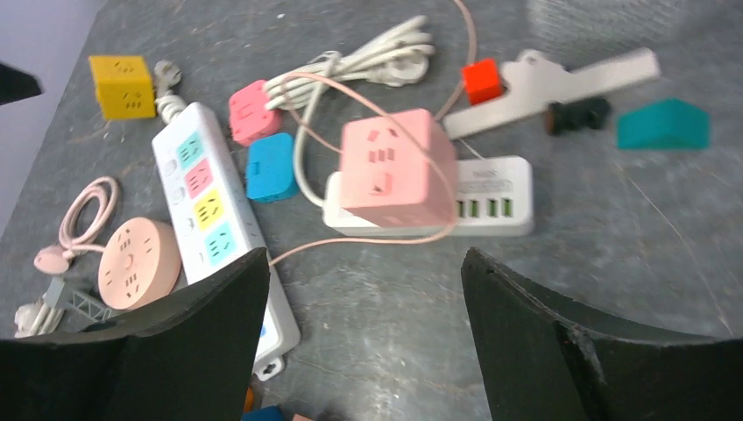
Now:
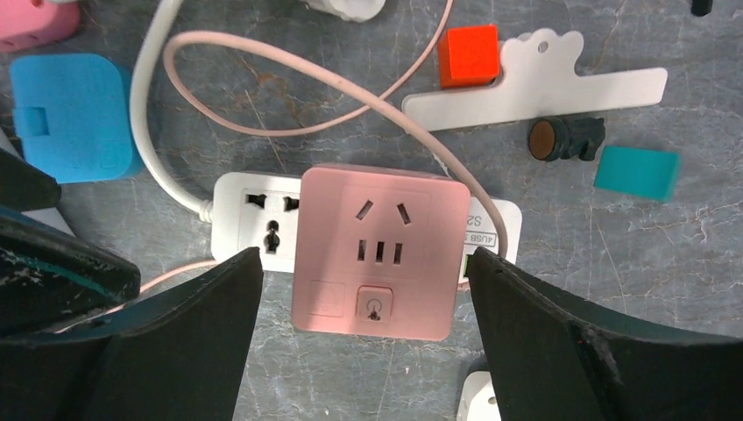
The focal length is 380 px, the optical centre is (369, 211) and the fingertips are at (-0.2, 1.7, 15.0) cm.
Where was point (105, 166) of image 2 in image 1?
[280, 186]
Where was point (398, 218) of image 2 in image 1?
[390, 135]
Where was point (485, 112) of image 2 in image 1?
[504, 113]
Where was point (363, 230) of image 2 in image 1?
[372, 146]
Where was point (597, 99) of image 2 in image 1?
[595, 84]
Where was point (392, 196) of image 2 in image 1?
[384, 126]
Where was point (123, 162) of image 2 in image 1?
[288, 183]
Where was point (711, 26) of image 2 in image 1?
[689, 11]
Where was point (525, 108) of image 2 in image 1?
[535, 103]
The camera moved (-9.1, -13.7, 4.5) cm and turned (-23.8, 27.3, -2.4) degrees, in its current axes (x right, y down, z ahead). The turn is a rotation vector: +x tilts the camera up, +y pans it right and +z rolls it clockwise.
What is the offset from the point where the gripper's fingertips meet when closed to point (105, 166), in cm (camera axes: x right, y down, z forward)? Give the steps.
Match in image 1: (280, 186)
Lens distortion: small
Corrected for the turn = (280, 186) rotated by (23.8, -27.3, 2.4) degrees = (11, -39)
Disparity in y = -39 - 166 = -205 px
Pixels from centre = -39 - 211 = -250 px
Depth = (focal length * move down - pixels from centre * move ahead) / disparity = (380 * (-13.7) - (-250) * 4.5) / (-205) = (-5206 - (-1125)) / (-205) = -4081 / (-205) = 19.9 cm
Right of the camera: about -14.0 cm
Down from the camera: about -2.4 cm
Offset = (right, down, depth) - fingertips = (-14.0, -2.4, 19.9) - (-0.2, 1.7, 15.0) = (-13.8, -4.1, 4.9) cm
If I closed now, would that point be between the fingertips? no
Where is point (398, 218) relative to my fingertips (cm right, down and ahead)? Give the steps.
Match in image 1: (390, 135)
Lens distortion: small
Corrected for the turn = (390, 135) rotated by (23.8, -27.3, 2.4) degrees = (188, -83)
Disparity in y = -83 - 218 = -301 px
Pixels from centre = -83 - 211 = -294 px
Depth = (focal length * move down - pixels from centre * move ahead) / disparity = (380 * (-13.7) - (-294) * 4.5) / (-301) = (-5206 - (-1323)) / (-301) = -3883 / (-301) = 12.9 cm
Right of the camera = (x - centre x) * depth / focal length = (398 - 369) * 12.9 / 380 = 1.0 cm
Down from the camera = (y - centre y) * depth / focal length = (218 - 211) * 12.9 / 380 = 0.2 cm
Offset = (right, down, depth) - fingertips = (1.0, 0.2, 12.9) - (-0.2, 1.7, 15.0) = (1.2, -1.5, -2.1) cm
If I closed now, would that point be between the fingertips? no
